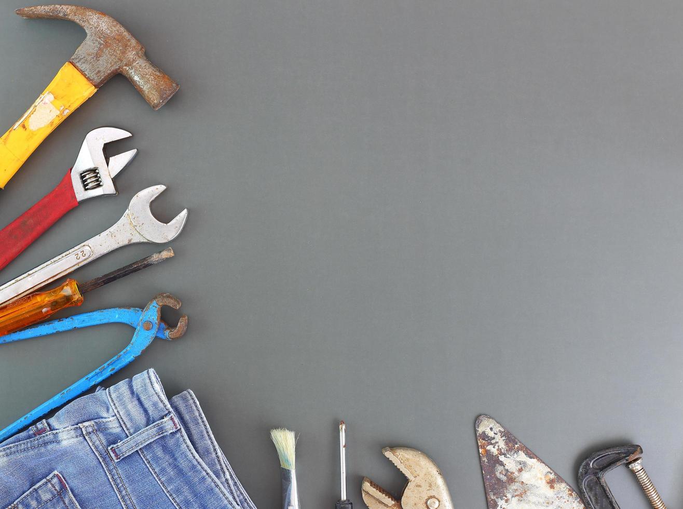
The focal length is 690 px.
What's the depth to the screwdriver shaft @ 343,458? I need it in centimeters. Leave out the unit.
51.5
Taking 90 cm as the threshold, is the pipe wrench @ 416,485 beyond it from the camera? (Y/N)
N.
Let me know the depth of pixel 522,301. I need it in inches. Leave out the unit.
21.2
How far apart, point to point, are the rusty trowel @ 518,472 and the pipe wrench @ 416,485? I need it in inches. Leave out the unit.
3.2
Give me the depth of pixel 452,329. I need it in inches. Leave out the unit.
21.0
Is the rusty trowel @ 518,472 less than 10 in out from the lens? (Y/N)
N.
